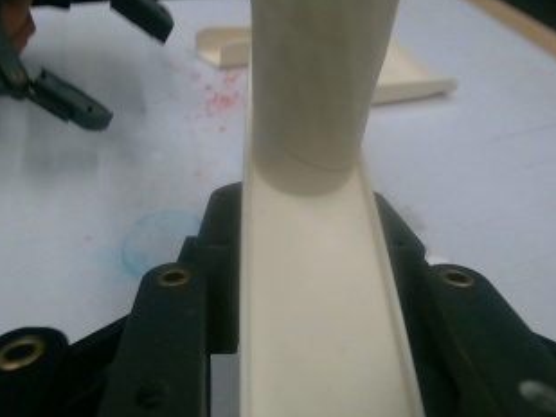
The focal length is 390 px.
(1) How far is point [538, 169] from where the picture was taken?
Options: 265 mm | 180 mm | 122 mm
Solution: 265 mm
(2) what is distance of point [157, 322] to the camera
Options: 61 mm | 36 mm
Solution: 61 mm
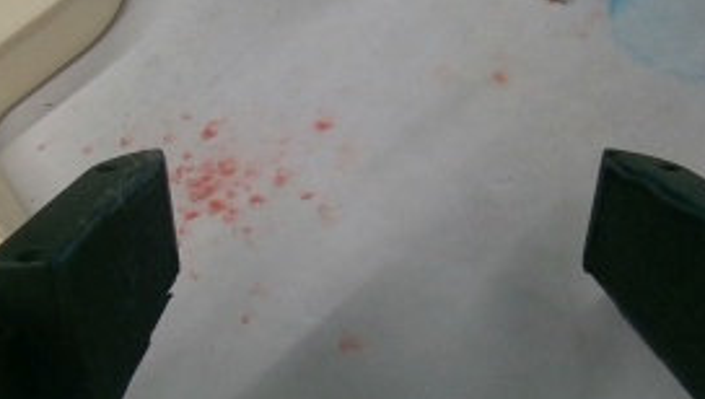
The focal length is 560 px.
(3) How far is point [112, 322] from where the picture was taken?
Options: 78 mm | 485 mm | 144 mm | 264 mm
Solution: 78 mm
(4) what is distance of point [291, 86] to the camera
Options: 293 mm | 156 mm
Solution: 156 mm
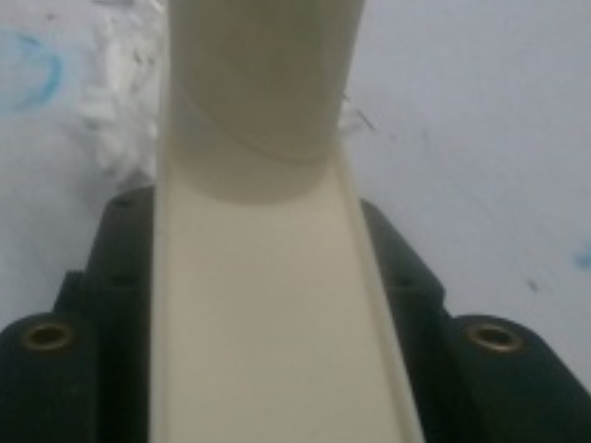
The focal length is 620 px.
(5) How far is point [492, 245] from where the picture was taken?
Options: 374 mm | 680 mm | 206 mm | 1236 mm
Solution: 206 mm
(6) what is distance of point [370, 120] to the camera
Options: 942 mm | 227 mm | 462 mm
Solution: 227 mm
